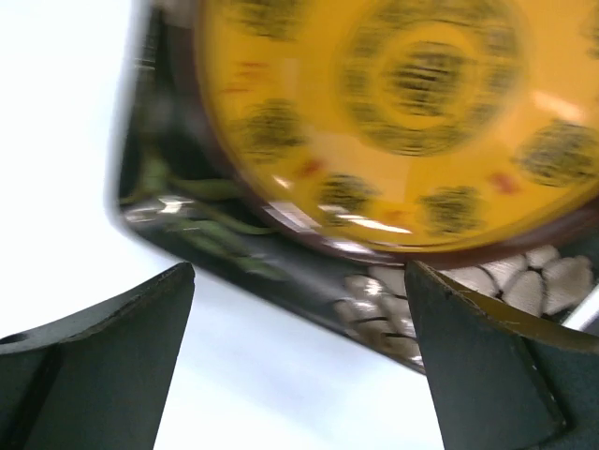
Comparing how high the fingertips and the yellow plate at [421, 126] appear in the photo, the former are lower.
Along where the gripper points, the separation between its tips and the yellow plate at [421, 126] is 37 mm.
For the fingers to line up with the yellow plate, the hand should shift 48 mm to the right.
